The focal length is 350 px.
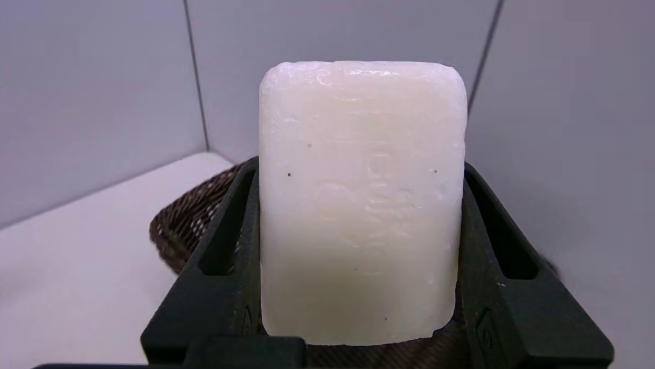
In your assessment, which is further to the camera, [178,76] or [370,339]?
[178,76]

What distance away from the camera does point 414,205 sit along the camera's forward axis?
10.6cm

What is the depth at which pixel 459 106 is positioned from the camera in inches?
4.14

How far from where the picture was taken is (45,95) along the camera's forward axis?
0.40m

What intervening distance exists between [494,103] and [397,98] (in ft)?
0.64

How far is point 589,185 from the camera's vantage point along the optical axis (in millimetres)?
240

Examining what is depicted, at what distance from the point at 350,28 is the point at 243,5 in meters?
0.16

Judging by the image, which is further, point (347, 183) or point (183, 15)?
point (183, 15)

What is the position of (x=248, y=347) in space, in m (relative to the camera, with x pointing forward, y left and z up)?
(0.064, 0.015, -0.030)

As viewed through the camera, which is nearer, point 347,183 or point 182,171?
point 347,183

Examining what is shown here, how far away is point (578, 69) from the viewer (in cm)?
22.1

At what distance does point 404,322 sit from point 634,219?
215 mm

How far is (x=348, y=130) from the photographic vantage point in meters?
0.10

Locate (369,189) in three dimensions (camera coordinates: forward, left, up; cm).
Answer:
(10.5, -1.3, -0.1)

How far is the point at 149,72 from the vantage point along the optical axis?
0.48m

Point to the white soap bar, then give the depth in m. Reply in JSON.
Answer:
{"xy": [361, 202], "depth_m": 0.105}

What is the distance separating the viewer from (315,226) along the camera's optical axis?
0.349ft

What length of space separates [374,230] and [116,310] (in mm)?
334
